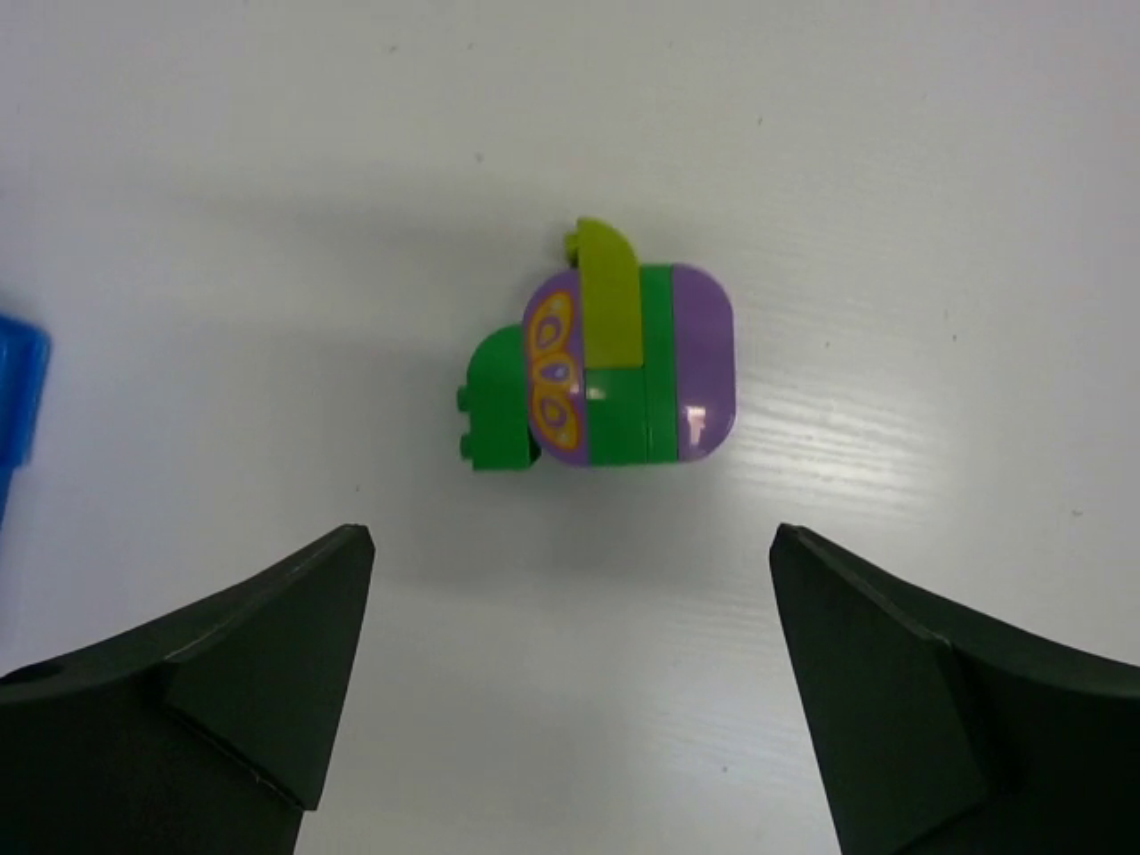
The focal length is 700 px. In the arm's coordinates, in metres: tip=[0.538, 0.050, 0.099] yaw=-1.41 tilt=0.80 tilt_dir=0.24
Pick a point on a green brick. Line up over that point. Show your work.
Green brick: pixel (615, 390)
Where the gripper would land: (596, 476)
Offset right in the picture ≈ 0.008 m
Offset up in the picture ≈ 0.031 m
Picture right, in the arm's axes = (cos(yaw), sin(yaw)) = (cos(-1.41), sin(-1.41)) = (0.160, -0.987)
Picture up, in the arm's axes = (-sin(yaw), cos(yaw)) = (0.987, 0.160)
Move = offset right × picture right + offset up × picture up = 0.008 × (0.160, -0.987) + 0.031 × (0.987, 0.160) = (0.032, -0.003) m
New position = tip + move = (0.538, 0.050) + (0.032, -0.003) = (0.570, 0.047) m
Distance to move = √(0.032² + (-0.003)²) = 0.032 m
Already lined up (within 0.02 m)? 0.032 ≥ 0.02, so no
